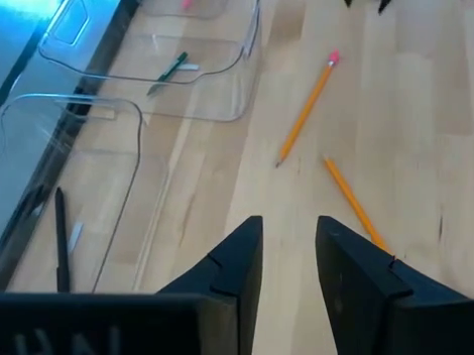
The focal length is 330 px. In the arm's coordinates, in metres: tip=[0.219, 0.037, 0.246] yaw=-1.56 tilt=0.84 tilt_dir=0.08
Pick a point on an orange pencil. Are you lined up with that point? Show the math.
Orange pencil: at (333, 58)
Where the gripper would land if lowered vertically: (292, 311)
Offset right in the image: about 0.074 m
Offset up in the image: about 0.336 m
Image right, in the arm's axes = (cos(yaw), sin(yaw)) = (cos(-1.56), sin(-1.56)) = (0.011, -1.000)
Image up, in the arm's axes = (-sin(yaw), cos(yaw)) = (1.000, 0.011)
Move = offset right * image right + offset up * image up = 0.074 * (0.011, -1.000) + 0.336 * (1.000, 0.011) = (0.337, -0.070) m
Target = tip + move = (0.219, 0.037) + (0.337, -0.070) = (0.556, -0.033) m
Length of the move = sqrt(0.337^2 + (-0.070)^2) = 0.344 m
Lined up (within 0.02 m)? 0.344 >= 0.02, so no
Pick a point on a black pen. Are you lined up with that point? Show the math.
Black pen: at (60, 199)
Where the gripper would land if lowered vertically: (292, 311)
Offset right in the image: about -0.288 m
Offset up in the image: about 0.132 m
Image right, in the arm's axes = (cos(yaw), sin(yaw)) = (cos(-1.56), sin(-1.56)) = (0.011, -1.000)
Image up, in the arm's axes = (-sin(yaw), cos(yaw)) = (1.000, 0.011)
Move = offset right * image right + offset up * image up = -0.288 * (0.011, -1.000) + 0.132 * (1.000, 0.011) = (0.129, 0.289) m
Target = tip + move = (0.219, 0.037) + (0.129, 0.289) = (0.348, 0.326) m
Length of the move = sqrt(0.129^2 + 0.289^2) = 0.316 m
Lined up (within 0.02 m)? 0.316 >= 0.02, so no
